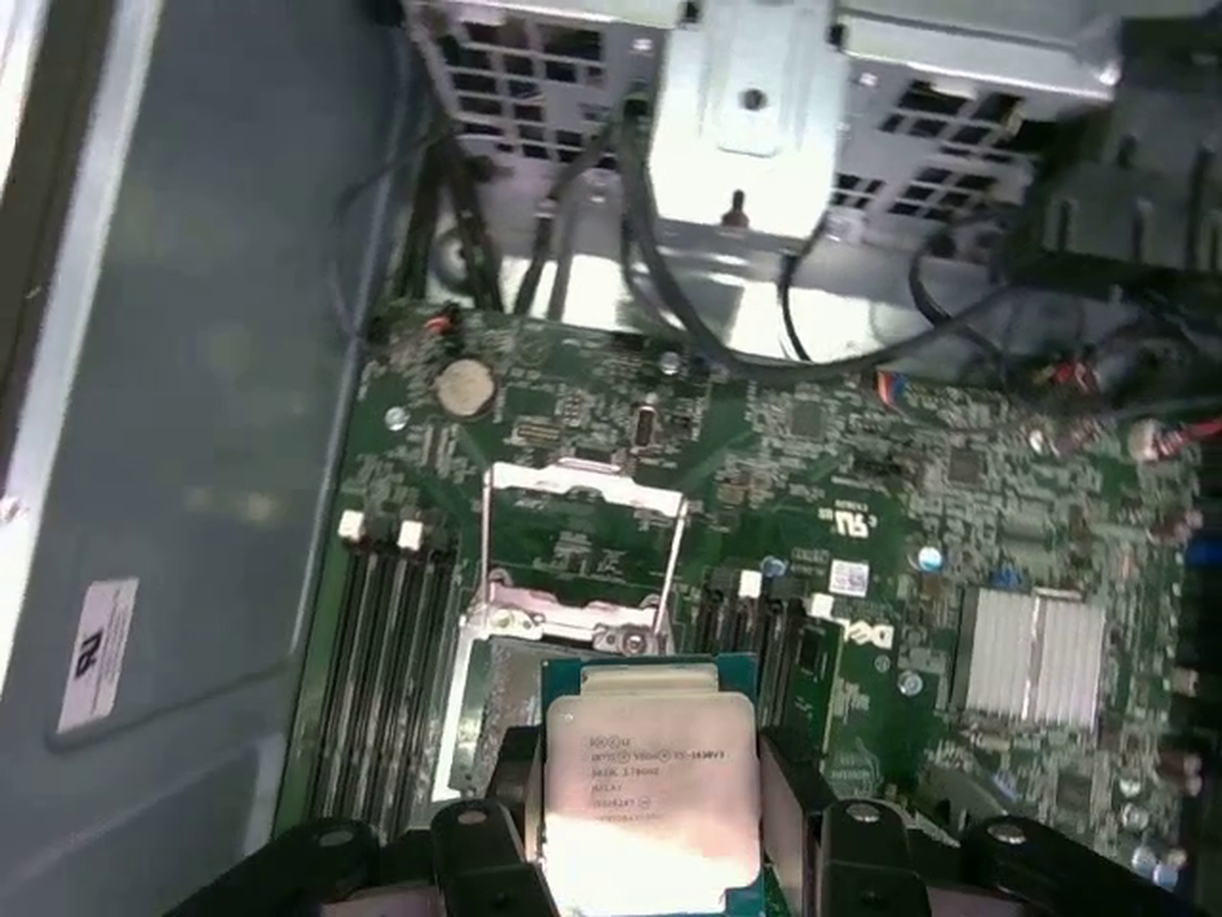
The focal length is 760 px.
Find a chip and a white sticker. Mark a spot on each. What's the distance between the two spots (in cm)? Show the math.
Chip: at (646, 774), depth ~ 15.1 cm
White sticker: at (94, 658), depth ~ 15.9 cm
Offset across the image ~ 11.8 cm
Depth offset = 15.9 - 15.1 = 0.8 cm
Distance = sqrt(offset across the image**2 + depth offset**2) = sqrt(11.8**2 + 0.8**2) = 11.8 cm
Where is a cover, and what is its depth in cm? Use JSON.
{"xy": [577, 619], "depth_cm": 26.1}
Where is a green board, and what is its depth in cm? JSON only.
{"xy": [917, 499], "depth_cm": 27.0}
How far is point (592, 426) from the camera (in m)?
0.273
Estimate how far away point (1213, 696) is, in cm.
26.1
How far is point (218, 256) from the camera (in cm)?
18.0
